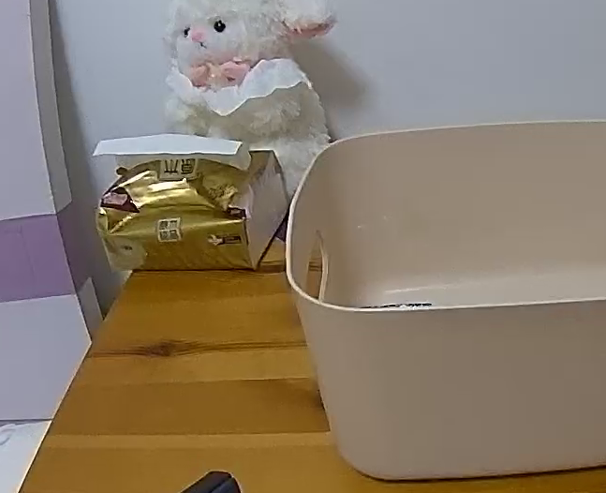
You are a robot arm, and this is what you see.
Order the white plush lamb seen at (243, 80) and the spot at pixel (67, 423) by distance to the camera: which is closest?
the spot at pixel (67, 423)
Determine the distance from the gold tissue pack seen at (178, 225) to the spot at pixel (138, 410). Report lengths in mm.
169 millimetres
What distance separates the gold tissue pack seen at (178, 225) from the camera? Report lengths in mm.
544 millimetres
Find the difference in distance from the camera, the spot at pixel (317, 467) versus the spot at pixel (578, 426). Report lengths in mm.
70 millimetres
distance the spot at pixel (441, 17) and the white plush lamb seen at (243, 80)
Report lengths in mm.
216 millimetres
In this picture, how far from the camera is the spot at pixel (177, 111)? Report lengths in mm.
614 millimetres
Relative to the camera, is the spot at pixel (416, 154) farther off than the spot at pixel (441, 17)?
no
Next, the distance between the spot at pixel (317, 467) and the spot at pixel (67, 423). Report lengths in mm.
172 millimetres
